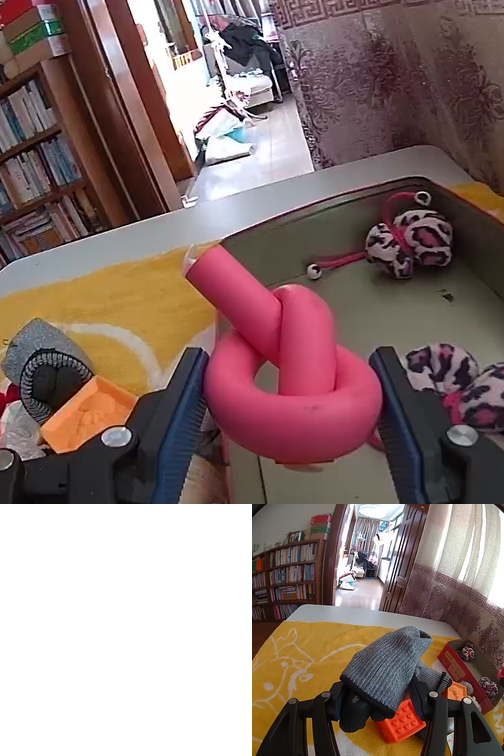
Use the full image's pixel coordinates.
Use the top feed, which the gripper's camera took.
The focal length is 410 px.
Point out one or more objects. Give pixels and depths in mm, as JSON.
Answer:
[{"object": "red tin", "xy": [495, 311], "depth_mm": 228}, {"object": "pink knotted foam tube", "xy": [296, 377], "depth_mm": 100}]

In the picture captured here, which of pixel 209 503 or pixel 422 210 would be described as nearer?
pixel 209 503

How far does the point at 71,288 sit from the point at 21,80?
4.393ft

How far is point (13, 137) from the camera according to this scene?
1500mm

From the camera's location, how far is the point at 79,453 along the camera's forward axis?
0.233 feet

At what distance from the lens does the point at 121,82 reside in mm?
1611

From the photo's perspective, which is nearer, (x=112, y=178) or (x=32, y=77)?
(x=32, y=77)

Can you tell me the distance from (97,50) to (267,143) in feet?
6.516

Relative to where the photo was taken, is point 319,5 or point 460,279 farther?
point 319,5

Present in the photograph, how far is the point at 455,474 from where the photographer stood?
0.211ft

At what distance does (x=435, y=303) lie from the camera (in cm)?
25.6

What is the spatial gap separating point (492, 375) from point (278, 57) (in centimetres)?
469.2

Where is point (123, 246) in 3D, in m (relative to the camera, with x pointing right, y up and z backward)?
(-0.182, 0.007, -0.560)

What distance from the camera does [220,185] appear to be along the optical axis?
278.9 centimetres

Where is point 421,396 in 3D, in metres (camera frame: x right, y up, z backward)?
(0.040, -0.035, -0.088)

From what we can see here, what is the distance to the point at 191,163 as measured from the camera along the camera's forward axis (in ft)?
9.839

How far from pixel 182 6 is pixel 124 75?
9.408 feet

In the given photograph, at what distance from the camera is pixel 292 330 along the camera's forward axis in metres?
0.110
